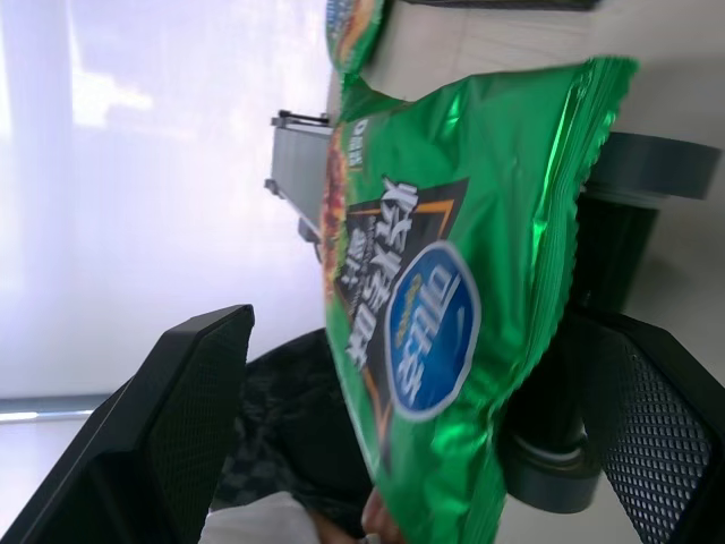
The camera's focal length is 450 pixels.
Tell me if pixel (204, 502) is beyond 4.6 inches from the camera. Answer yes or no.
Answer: no
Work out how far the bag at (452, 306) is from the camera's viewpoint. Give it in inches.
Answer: I'd say 3.7 inches.
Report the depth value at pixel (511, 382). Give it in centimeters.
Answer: I'd estimate 8.1 centimeters.
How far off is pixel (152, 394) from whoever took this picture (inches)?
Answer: Around 2.5 inches.
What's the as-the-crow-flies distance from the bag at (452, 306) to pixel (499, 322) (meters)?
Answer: Best guess: 0.013 meters.
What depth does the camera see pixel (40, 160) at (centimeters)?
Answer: Its depth is about 76.6 centimeters.
